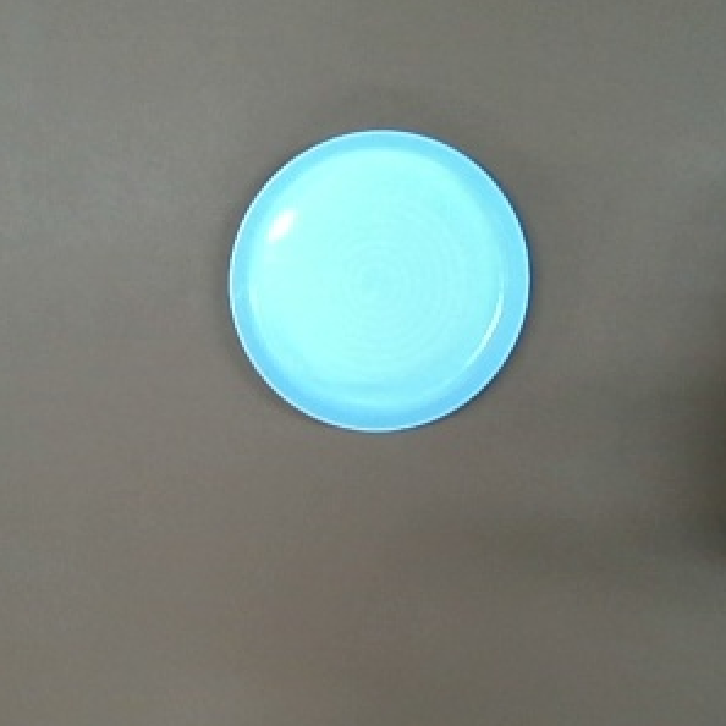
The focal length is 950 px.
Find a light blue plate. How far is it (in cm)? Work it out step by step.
Pixel: (380, 257)
Opposite edges: (231, 282), (529, 282)
Size in pixels = 529 − 231 = 298 px
Real size ≈ 18.5 cm
Depth = focal length × real size ÷ size in pixels = 950 × 18.5 ÷ 298 = 59.0 cm
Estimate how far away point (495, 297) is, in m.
0.591
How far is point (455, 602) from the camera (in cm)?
63.7
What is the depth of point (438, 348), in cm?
60.2
